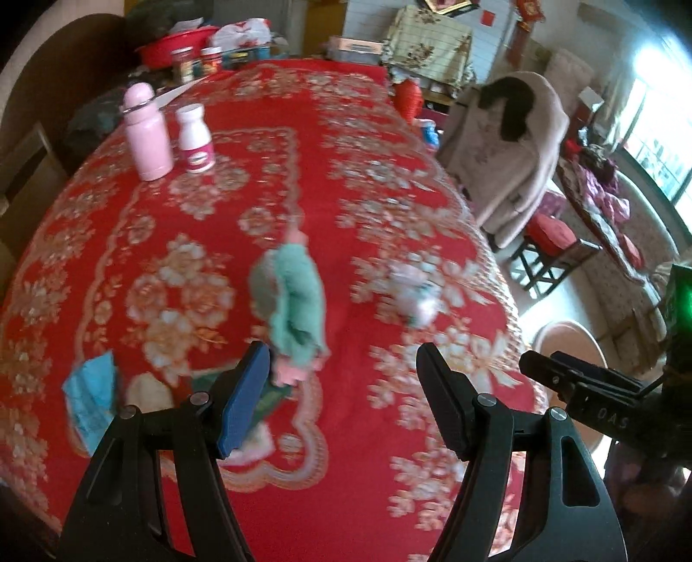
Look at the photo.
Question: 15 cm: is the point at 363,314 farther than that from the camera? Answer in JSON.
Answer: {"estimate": true}

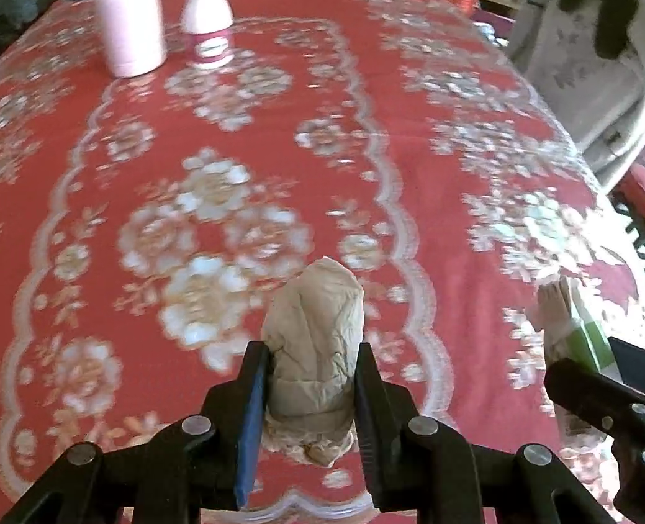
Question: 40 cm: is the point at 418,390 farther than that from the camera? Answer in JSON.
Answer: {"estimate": false}

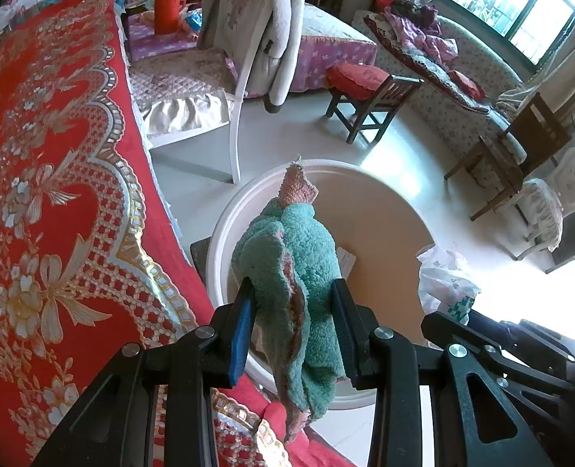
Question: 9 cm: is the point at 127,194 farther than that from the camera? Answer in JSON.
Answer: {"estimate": true}

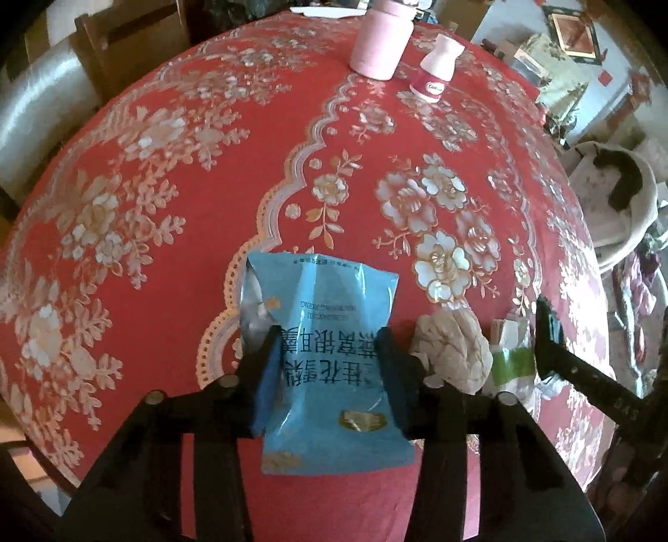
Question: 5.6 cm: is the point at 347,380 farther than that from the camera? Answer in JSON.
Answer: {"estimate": true}

